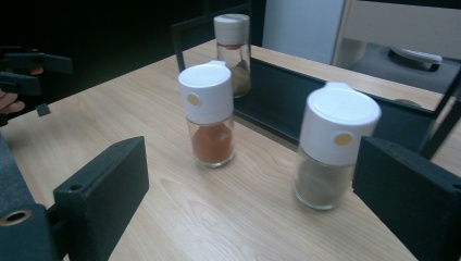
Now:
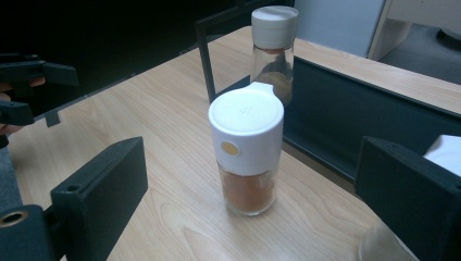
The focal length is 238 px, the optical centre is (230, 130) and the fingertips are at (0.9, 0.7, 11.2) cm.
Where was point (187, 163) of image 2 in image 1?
[164, 137]
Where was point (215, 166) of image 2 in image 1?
[188, 137]
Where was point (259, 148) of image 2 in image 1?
[215, 97]
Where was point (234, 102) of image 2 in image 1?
[197, 72]
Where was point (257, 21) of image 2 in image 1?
[217, 23]
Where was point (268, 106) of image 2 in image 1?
[221, 72]
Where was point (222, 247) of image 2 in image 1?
[192, 189]
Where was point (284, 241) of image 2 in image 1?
[240, 183]
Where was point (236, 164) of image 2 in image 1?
[198, 114]
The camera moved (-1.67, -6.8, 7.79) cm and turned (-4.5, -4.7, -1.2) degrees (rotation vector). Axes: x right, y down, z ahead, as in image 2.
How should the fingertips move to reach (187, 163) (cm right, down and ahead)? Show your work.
Same point in image 1: (164, 137)
Lens distortion: small
Without the rotation = (164, 137) rotated by (4.5, 4.7, 1.2) degrees = (185, 117)
Disparity in y = 117 - 163 = -46 px
Pixels from centre = 117 - 130 = -13 px
Depth = (focal length * move down - pixels from centre * move ahead) / disparity = (238 * (-6.8) - (-13) * 7.79) / (-46) = (-1618.4 - (-101.27)) / (-46) = -1517.13 / (-46) = 33.0 cm
Right of the camera = (x - centre x) * depth / focal length = (187 - 230) * 33.0 / 238 = -6.0 cm
Down from the camera = (y - centre y) * depth / focal length = (163 - 130) * 33.0 / 238 = 4.6 cm
Offset = (right, down, depth) - fingertips = (-6.0, 4.6, 33.0) - (0.9, 0.7, 11.2) = (-6.9, 3.9, 21.8) cm
Between the fingers? no
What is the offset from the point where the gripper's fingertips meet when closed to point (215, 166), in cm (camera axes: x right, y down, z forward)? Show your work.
Same point in image 1: (188, 137)
Lens distortion: small
Without the rotation = (188, 137) rotated by (4.5, 4.7, 1.2) degrees = (208, 118)
Disparity in y = 118 - 166 = -48 px
Pixels from centre = 118 - 130 = -12 px
Depth = (focal length * move down - pixels from centre * move ahead) / disparity = (238 * (-6.8) - (-12) * 7.79) / (-48) = (-1618.4 - (-93.48)) / (-48) = -1524.92 / (-48) = 31.8 cm
Right of the camera = (x - centre x) * depth / focal length = (215 - 230) * 31.8 / 238 = -2.0 cm
Down from the camera = (y - centre y) * depth / focal length = (166 - 130) * 31.8 / 238 = 4.8 cm
Offset = (right, down, depth) - fingertips = (-2.0, 4.8, 31.8) - (0.9, 0.7, 11.2) = (-2.9, 4.1, 20.6) cm
Between the fingers? no
